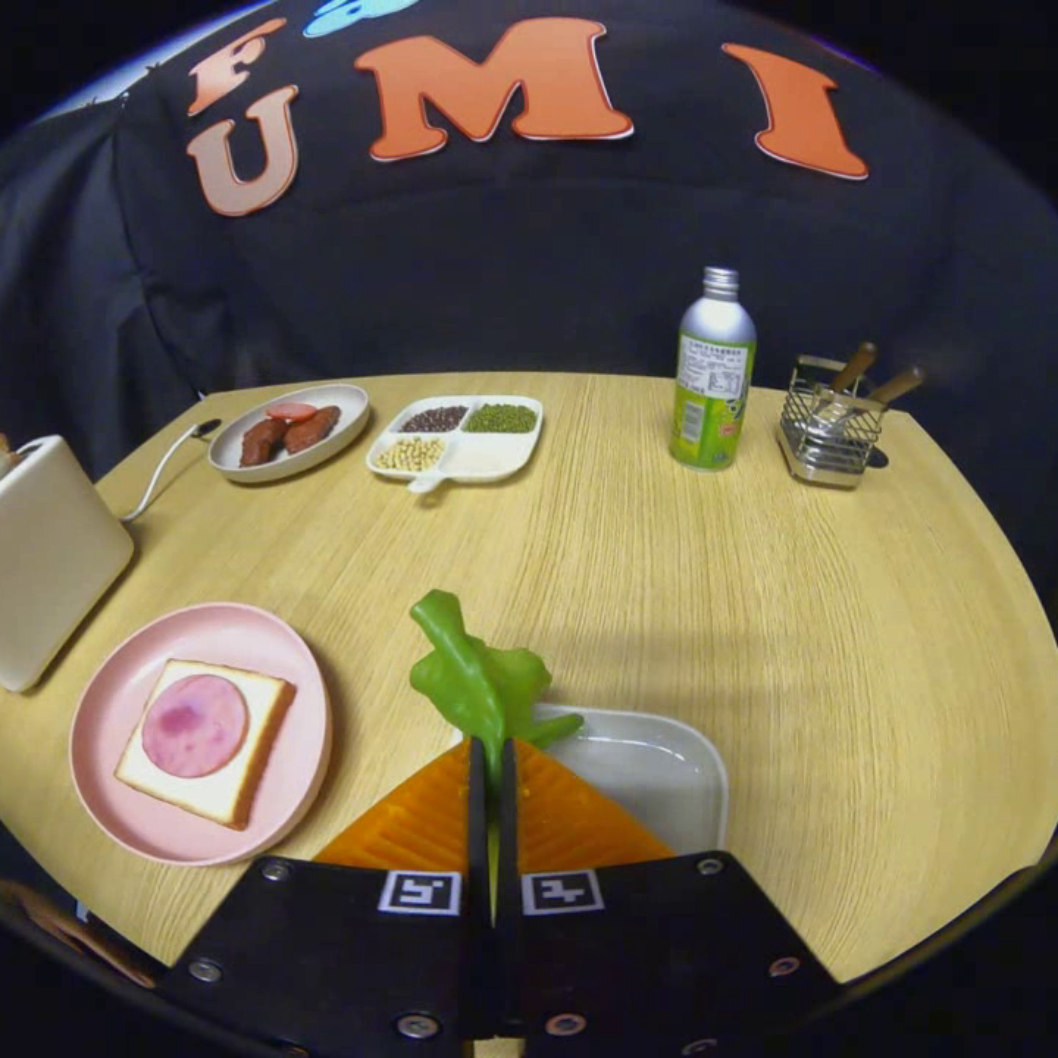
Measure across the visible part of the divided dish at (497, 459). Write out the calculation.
True size ≈ 17.1 cm
Edge pixels: (367, 456), (540, 426)
Size in pixels = √((540 - 367)² + (456 - 426)²) = 176 px
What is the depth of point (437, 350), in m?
0.716
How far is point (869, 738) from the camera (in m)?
0.194
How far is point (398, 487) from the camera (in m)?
0.430
